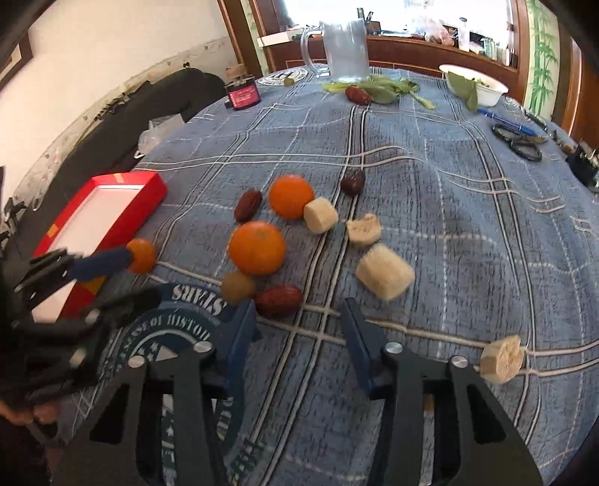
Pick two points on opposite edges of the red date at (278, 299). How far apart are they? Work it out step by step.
Real span ≈ 1.9 cm
Edges: (274, 286), (284, 318)
Span in pixels = √((284 - 274)² + (318 - 286)²) = 34 px
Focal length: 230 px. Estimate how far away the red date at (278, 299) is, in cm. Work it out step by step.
Distance from the camera = focal length · real span / span in pixels = 230 · 1.9 / 34 = 12.9 cm
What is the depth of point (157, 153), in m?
0.32
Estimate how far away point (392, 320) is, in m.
0.12
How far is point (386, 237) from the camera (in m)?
0.15
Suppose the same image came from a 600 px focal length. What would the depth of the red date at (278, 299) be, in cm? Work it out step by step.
Distance from the camera = focal length · real span / span in pixels = 600 · 1.9 / 34 = 33.5 cm
